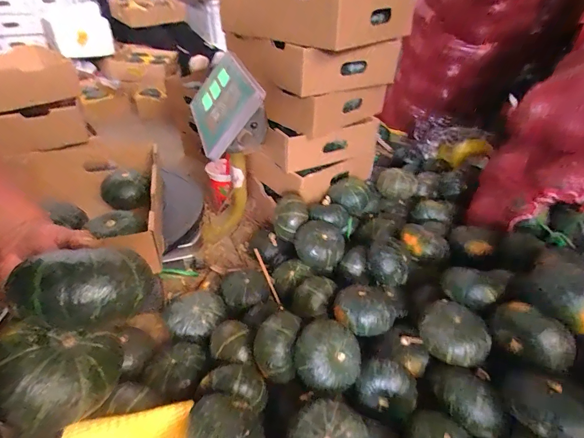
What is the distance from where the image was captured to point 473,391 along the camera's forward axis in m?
0.467

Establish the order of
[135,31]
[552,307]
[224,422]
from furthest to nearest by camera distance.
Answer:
[135,31], [552,307], [224,422]

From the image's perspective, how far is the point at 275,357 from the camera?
1.548 feet

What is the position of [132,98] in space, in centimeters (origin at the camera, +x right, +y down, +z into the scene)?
(-68.6, -51.6, 147.4)

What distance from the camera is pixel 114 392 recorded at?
435mm

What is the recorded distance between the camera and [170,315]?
1.910ft

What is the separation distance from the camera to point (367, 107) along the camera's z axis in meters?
0.789

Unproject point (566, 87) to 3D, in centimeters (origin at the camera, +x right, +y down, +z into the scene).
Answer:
(46.4, -22.2, 57.9)

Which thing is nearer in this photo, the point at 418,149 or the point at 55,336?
the point at 55,336

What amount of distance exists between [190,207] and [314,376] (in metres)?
0.551

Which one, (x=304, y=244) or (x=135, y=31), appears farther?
(x=135, y=31)

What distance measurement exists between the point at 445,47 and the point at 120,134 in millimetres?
1316

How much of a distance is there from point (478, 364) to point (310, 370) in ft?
0.799

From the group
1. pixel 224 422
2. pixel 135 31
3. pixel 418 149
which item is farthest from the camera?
pixel 135 31

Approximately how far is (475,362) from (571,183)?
0.371 metres

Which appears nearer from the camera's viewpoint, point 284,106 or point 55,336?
point 55,336

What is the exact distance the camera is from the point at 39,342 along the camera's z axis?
0.272m

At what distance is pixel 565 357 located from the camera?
42.8 cm

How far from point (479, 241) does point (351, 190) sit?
0.915 feet

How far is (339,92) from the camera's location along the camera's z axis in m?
0.735

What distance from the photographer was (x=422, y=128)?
4.321 feet

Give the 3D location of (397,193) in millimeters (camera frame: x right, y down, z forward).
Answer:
(276, -66, 899)

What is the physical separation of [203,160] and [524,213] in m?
0.906
